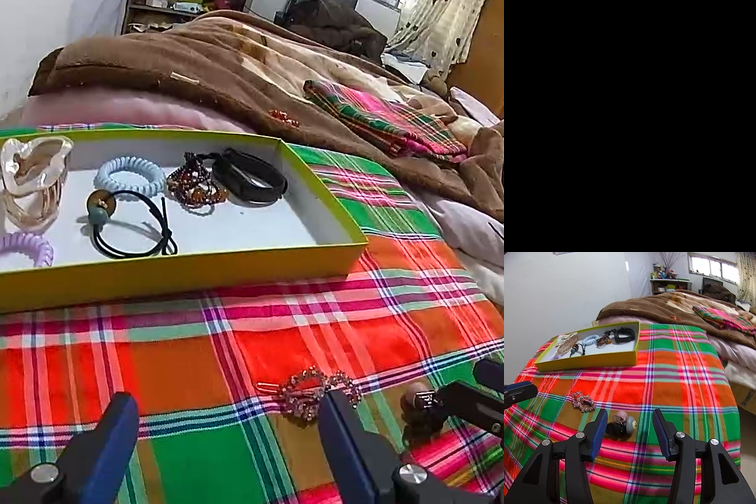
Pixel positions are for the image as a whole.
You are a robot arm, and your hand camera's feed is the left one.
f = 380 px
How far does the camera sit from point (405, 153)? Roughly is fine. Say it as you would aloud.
sixty-eight centimetres
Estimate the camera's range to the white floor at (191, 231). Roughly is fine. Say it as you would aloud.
twenty-six centimetres
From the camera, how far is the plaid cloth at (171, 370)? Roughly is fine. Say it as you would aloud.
eighteen centimetres
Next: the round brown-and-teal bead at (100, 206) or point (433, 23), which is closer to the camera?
the round brown-and-teal bead at (100, 206)
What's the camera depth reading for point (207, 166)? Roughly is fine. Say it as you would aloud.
thirty-three centimetres
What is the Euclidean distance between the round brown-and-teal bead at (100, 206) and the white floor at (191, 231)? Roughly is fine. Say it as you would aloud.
six centimetres
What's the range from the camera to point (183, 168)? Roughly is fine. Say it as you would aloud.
thirty centimetres
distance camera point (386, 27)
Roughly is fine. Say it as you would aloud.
two hundred seventeen centimetres
